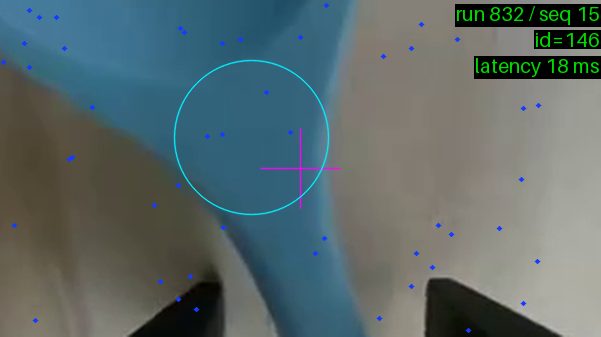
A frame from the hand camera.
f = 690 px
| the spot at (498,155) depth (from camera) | 107 millimeters |
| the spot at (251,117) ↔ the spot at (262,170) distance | 7 millimeters |
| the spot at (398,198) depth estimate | 106 millimeters |
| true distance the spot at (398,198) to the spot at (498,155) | 17 millimeters |
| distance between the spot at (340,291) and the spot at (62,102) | 47 millimeters |
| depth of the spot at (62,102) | 89 millimeters |
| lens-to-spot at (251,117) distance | 87 millimeters |
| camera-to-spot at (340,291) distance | 101 millimeters |
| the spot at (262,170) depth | 90 millimeters |
